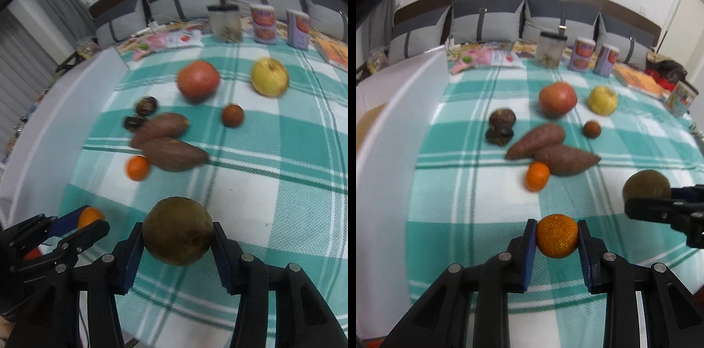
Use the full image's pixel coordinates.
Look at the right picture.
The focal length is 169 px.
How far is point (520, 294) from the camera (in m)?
0.136
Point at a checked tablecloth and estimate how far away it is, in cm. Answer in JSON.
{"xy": [475, 219], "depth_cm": 16.9}
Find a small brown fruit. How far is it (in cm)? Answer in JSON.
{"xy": [592, 128], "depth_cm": 26.4}
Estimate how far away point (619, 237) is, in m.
0.191
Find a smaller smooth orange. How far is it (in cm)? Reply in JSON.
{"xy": [538, 176], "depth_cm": 18.5}
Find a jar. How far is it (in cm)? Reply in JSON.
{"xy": [550, 52], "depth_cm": 39.7}
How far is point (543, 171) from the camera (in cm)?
18.9
